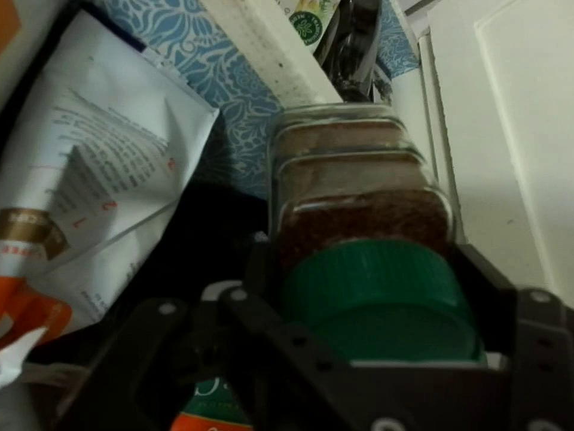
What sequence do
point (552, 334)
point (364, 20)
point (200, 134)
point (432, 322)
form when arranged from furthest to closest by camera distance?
1. point (364, 20)
2. point (200, 134)
3. point (432, 322)
4. point (552, 334)

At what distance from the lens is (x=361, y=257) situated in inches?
5.27

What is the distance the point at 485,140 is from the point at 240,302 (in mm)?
299

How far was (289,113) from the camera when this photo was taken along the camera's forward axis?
0.187 meters

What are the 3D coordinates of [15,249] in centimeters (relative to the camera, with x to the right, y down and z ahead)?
(-7.4, 0.9, 11.7)

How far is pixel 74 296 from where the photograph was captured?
0.152 m

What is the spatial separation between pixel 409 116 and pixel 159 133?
14.49 inches

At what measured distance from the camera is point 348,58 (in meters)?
0.388

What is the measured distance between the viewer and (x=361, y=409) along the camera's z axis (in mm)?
73

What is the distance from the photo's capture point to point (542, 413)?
0.073m

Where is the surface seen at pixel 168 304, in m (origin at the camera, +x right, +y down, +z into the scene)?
(-0.031, 0.023, 0.113)

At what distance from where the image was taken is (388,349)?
0.131m

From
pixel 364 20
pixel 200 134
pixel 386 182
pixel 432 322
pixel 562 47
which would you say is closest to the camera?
pixel 432 322

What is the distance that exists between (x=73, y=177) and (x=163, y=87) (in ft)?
0.202

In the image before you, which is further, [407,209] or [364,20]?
[364,20]

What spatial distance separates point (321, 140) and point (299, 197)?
0.107 feet

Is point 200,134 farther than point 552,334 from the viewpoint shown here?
Yes

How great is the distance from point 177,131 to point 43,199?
2.70 inches

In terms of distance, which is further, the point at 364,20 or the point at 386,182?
the point at 364,20

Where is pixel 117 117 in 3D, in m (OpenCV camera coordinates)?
(-0.062, -0.036, 0.158)

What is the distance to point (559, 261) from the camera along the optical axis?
0.269 metres

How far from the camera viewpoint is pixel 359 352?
13.0cm

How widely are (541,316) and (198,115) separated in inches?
5.99
